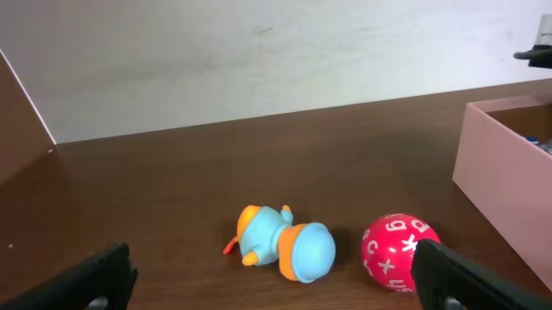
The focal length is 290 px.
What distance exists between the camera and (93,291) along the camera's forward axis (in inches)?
2.96

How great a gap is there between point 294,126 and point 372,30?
0.752ft

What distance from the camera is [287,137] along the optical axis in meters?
0.528

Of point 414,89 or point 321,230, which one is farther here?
point 414,89

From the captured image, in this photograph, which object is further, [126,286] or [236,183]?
[236,183]

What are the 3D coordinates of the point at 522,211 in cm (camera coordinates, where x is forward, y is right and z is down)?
(25.1, 21.3, 4.9)

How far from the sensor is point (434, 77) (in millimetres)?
580

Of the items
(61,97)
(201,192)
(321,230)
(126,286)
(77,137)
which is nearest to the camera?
(126,286)

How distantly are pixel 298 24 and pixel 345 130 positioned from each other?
214mm

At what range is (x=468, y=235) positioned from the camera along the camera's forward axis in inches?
11.54

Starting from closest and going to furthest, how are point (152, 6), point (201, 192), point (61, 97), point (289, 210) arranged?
point (289, 210) → point (201, 192) → point (152, 6) → point (61, 97)

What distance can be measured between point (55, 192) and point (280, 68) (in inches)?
17.79

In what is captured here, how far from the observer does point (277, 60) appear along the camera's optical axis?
570 mm

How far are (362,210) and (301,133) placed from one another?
0.726 feet

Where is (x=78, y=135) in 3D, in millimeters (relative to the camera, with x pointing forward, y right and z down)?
(661, -448, -45)

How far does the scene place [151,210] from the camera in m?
0.406

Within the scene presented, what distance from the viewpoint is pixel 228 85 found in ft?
1.956

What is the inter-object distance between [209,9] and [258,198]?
1.188ft

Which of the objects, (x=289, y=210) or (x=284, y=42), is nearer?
(x=289, y=210)

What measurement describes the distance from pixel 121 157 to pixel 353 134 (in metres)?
0.434

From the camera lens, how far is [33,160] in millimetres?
611

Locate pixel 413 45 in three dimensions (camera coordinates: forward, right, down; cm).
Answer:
(55.1, 26.0, -20.8)

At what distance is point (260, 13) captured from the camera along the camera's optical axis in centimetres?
52.9
